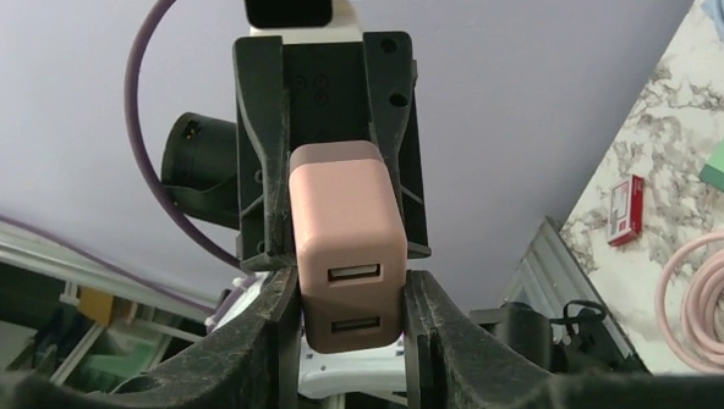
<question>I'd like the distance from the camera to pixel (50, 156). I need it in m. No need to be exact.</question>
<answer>About 0.72 metres</answer>
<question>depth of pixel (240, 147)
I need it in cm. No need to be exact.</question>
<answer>About 23 centimetres</answer>
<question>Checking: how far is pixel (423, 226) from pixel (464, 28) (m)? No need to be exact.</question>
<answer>About 0.48 metres</answer>
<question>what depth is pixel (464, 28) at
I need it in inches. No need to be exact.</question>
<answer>About 25 inches</answer>
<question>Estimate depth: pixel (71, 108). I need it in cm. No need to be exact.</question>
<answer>About 69 centimetres</answer>
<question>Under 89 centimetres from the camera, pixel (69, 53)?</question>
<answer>Yes</answer>
